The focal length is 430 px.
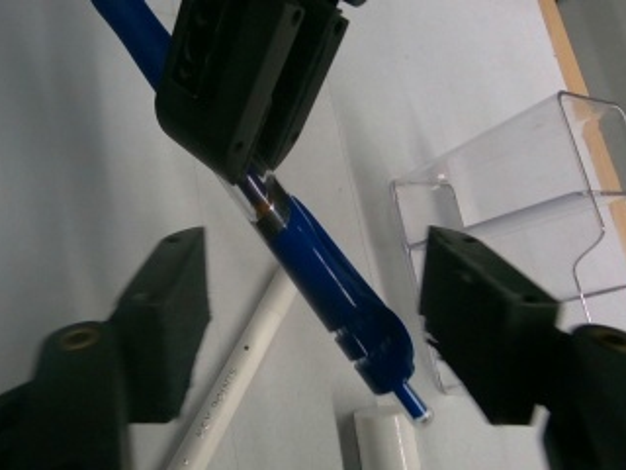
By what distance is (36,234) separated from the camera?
0.153 m

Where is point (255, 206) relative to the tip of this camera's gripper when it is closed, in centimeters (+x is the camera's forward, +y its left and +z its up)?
(-1.5, 1.3, 1.3)

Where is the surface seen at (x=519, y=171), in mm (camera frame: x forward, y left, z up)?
(197, -92, 28)

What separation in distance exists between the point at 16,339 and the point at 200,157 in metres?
0.108

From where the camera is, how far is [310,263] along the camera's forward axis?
0.099m

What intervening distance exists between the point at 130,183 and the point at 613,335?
170mm

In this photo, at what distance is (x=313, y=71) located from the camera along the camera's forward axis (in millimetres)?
82

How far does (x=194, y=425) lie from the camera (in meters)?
0.159

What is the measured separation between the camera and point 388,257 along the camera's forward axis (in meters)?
0.247

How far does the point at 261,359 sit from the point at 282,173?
9.5 cm

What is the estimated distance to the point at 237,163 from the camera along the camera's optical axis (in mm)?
90

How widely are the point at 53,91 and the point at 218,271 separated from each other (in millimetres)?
104

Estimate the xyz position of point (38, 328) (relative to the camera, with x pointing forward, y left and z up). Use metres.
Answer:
(0.145, 0.100, -0.034)

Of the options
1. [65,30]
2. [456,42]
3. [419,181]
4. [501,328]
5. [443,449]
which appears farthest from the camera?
[456,42]

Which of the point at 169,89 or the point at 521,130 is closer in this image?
the point at 169,89

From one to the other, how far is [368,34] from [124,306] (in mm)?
281

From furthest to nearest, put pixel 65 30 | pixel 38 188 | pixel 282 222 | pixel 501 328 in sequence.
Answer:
1. pixel 65 30
2. pixel 38 188
3. pixel 282 222
4. pixel 501 328

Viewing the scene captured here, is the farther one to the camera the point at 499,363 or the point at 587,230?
the point at 587,230

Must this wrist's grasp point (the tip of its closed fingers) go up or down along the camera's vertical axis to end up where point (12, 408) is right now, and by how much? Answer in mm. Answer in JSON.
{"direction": "down", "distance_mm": 17}

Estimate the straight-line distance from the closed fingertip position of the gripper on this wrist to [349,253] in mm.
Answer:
122

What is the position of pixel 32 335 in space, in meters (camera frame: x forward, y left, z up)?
(0.144, 0.101, -0.036)

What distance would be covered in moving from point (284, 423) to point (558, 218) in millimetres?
145

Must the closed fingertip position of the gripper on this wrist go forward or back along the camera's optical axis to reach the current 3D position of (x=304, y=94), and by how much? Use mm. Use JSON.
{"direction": "back", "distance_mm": 29}

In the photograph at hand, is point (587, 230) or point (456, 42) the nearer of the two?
point (587, 230)

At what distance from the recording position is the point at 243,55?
0.075 m

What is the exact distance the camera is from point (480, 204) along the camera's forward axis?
0.215 metres

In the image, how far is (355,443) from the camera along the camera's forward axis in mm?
203
